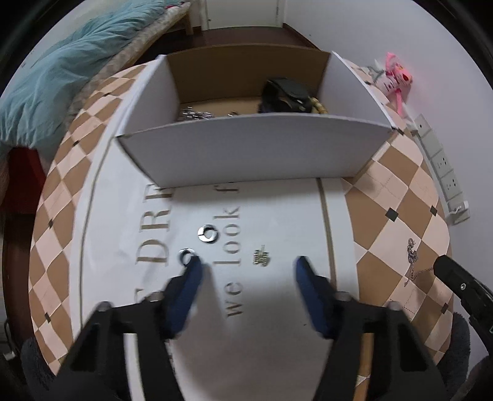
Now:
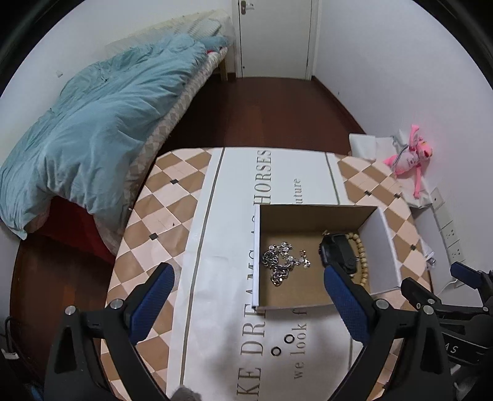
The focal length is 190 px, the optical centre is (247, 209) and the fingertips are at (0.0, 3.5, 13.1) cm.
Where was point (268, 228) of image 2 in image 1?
[185, 94]
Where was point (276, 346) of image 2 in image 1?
[187, 248]
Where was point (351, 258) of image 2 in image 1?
[294, 89]
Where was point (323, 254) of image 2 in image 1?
[262, 111]
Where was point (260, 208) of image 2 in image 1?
[167, 58]
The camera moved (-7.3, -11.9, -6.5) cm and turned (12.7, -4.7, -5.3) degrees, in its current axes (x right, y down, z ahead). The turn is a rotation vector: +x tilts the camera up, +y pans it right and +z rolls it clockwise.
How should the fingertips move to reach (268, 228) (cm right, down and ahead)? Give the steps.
In image 1: (185, 94)
Lens distortion: too large to triangulate
Estimated depth ≈ 27.3 cm
Right of the camera = (x - centre x) * depth / focal length = (268 - 247) * 27.3 / 190 = 3.0 cm
Down from the camera = (y - centre y) * depth / focal length = (228 - 209) * 27.3 / 190 = 2.7 cm
Offset = (right, down, depth) - fingertips = (3.0, 2.7, 27.3) - (0.0, 3.5, 13.1) = (3.0, -0.8, 14.2) cm
Would the fingertips close on that exact spot? no
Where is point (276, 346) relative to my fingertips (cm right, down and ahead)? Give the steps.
In image 1: (187, 248)
Lens distortion: too large to triangulate
Estimated depth ≈ 19.2 cm
Right of the camera ≈ 3.6 cm
Down from the camera ≈ 17.3 cm
Offset = (right, down, depth) - fingertips = (3.6, 17.3, 19.2) - (0.0, 3.5, 13.1) = (3.6, 13.8, 6.1) cm
Would the fingertips close on that exact spot? no
